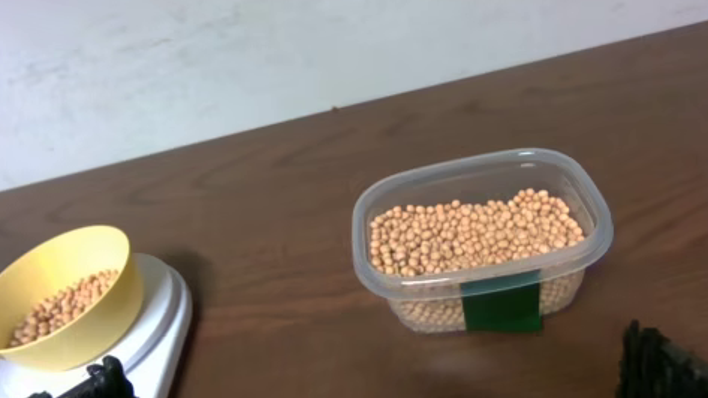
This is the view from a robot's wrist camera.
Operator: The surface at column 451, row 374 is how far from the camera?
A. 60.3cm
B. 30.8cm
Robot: B. 30.8cm
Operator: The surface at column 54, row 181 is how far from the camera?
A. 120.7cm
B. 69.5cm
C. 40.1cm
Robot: B. 69.5cm
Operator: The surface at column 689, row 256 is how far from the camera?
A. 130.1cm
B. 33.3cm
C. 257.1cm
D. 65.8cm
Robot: B. 33.3cm
